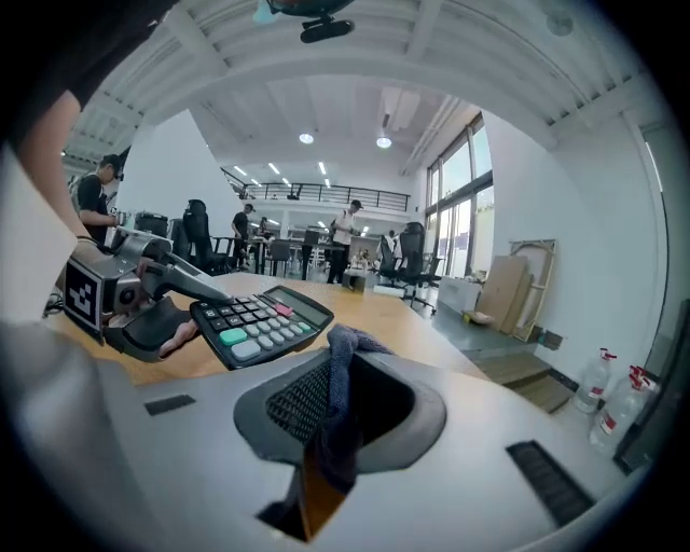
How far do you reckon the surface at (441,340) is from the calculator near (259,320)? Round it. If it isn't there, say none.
Straight-line distance, the surface at (441,340) to the calculator near (259,320): 42 centimetres.
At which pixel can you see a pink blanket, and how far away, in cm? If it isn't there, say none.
none
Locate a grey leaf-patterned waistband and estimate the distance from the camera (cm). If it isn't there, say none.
none
